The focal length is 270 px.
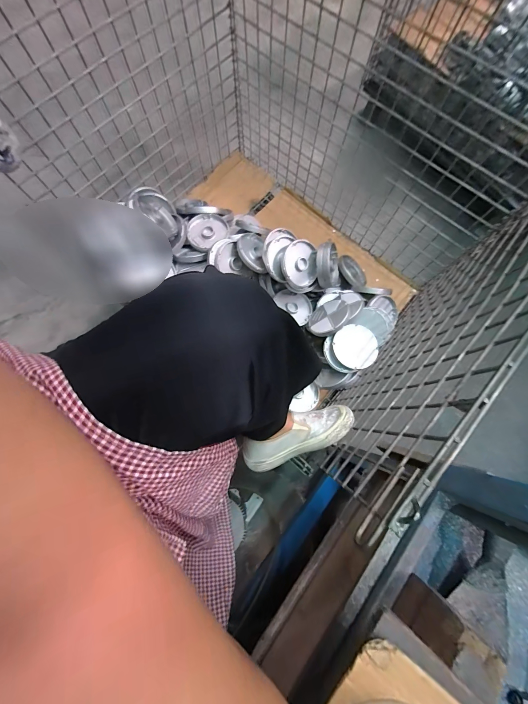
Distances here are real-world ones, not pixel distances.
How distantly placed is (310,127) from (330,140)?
0.253ft

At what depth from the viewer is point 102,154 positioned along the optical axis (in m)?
0.757

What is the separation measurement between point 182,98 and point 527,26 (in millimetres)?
1149

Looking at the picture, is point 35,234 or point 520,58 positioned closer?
point 520,58

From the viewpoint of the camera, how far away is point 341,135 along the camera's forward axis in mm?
842

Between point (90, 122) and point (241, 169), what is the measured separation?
0.630 metres

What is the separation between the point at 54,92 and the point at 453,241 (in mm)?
1094

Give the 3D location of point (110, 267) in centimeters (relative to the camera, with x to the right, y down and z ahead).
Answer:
(-76.1, -41.8, 134.2)

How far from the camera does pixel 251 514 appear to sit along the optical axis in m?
0.875

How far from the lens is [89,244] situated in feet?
4.152

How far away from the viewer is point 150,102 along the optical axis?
775mm

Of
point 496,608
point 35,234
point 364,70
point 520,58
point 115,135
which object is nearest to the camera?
point 496,608

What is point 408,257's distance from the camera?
0.999m

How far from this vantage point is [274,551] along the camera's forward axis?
85.8cm

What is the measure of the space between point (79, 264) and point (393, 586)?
5.137 ft

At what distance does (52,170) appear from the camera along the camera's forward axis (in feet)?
2.254

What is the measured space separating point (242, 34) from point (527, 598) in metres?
1.420

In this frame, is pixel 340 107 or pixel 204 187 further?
pixel 204 187

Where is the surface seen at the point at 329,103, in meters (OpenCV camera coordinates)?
(0.191, -0.722, 0.790)

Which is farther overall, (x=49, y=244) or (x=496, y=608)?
(x=49, y=244)

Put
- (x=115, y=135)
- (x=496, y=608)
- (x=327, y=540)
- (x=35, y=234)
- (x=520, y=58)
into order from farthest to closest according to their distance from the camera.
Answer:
(x=35, y=234), (x=520, y=58), (x=115, y=135), (x=327, y=540), (x=496, y=608)

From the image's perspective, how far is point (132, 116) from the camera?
762 millimetres

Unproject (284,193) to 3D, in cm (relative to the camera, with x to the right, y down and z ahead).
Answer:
(8.8, -67.4, 115.3)
